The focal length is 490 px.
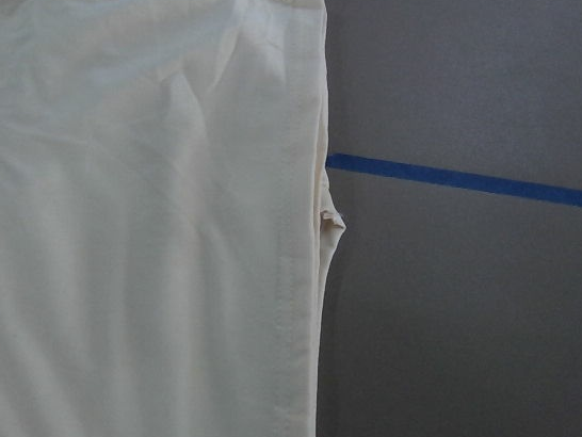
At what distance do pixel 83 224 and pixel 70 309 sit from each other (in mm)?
49

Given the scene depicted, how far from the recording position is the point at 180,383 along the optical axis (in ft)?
0.83

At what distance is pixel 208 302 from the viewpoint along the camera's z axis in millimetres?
266

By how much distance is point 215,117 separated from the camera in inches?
12.07

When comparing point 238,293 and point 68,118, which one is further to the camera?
point 68,118

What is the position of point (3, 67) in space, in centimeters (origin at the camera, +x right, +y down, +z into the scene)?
(-18.9, -9.9, 33.3)

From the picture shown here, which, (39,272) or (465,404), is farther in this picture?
(39,272)

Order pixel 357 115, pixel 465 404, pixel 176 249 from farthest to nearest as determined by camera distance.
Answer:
1. pixel 357 115
2. pixel 176 249
3. pixel 465 404

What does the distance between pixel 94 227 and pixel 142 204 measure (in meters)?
0.03

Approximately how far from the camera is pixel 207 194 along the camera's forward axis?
11.36 inches

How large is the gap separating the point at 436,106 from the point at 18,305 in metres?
0.27

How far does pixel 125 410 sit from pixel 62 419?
3.1 centimetres

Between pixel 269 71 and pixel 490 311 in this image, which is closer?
pixel 490 311

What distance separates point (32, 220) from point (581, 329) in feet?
1.01

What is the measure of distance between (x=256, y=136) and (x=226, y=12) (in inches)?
3.57

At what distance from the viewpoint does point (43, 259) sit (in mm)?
279

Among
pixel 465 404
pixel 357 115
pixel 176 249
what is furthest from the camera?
pixel 357 115

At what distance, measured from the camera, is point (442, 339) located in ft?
0.84

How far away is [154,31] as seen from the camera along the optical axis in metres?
0.32

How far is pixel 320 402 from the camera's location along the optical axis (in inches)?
9.86

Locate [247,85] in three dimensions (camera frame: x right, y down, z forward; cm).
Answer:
(-2.7, -8.4, 31.4)

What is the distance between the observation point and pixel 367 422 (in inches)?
9.65

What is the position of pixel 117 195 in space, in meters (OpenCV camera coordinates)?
(-0.100, -0.013, 0.289)
